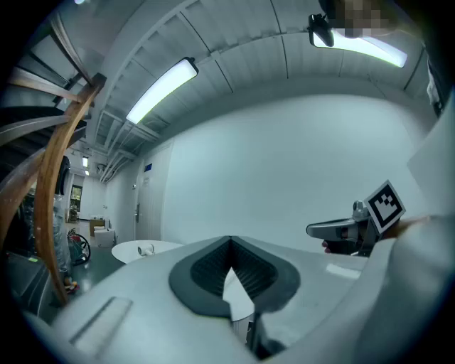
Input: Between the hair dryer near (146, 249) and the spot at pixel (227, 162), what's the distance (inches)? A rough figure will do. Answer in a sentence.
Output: The 3D distance between the hair dryer near (146, 249) and the spot at pixel (227, 162) comes to 37 inches.
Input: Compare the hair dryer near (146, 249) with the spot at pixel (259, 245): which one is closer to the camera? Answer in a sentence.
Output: Of the hair dryer near (146, 249) and the spot at pixel (259, 245), the camera is closer to the spot at pixel (259, 245).
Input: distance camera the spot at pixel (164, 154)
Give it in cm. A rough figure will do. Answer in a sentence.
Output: The spot at pixel (164, 154) appears at a camera distance of 141 centimeters.
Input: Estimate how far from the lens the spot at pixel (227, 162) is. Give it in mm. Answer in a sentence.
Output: The spot at pixel (227, 162) has a depth from the camera of 924 millimeters.
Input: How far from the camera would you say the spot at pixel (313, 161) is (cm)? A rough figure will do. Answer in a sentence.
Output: The estimated depth of the spot at pixel (313, 161) from the camera is 64 centimeters.
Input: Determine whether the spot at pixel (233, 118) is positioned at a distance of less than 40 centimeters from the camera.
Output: No
